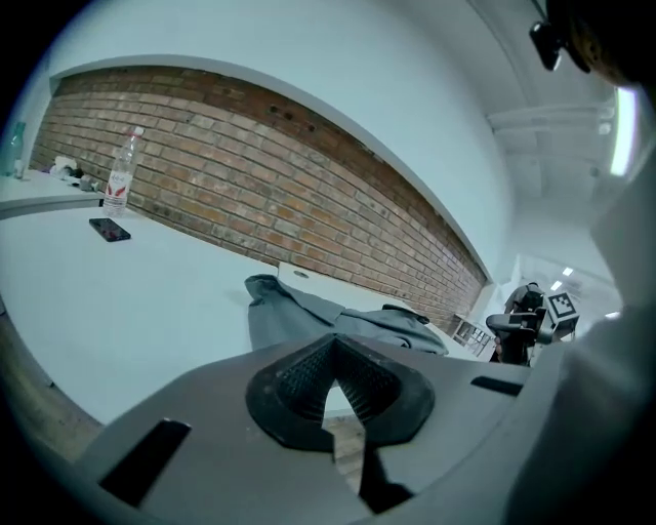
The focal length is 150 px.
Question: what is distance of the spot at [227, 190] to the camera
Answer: approx. 53.4 cm

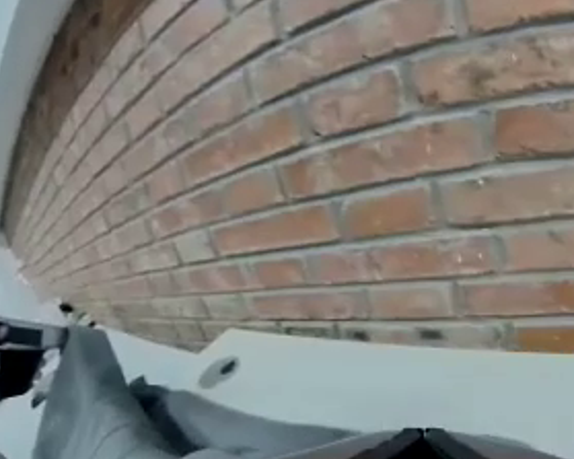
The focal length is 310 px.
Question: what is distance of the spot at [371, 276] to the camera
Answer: approx. 36.9 cm

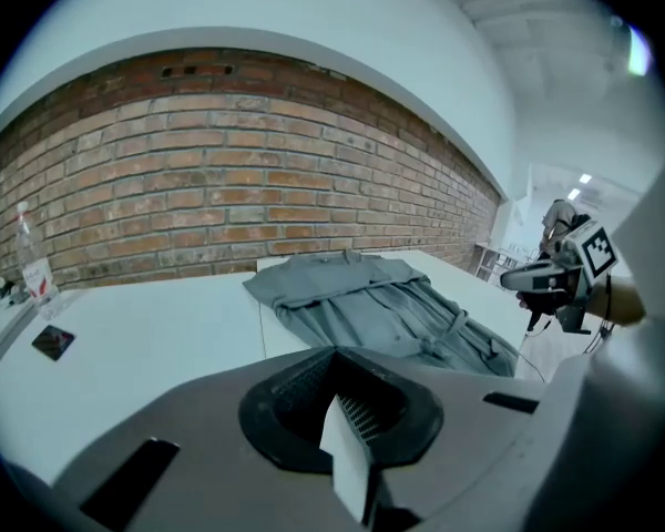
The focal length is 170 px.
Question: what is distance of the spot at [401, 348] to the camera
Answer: approx. 23.1 cm

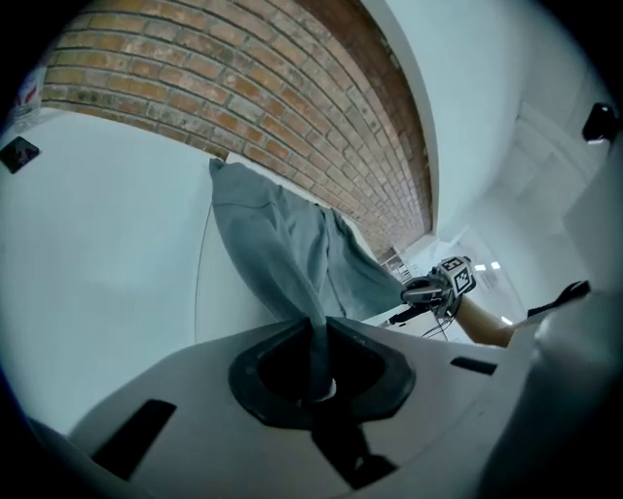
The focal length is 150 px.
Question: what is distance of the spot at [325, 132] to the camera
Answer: approx. 50.1 cm

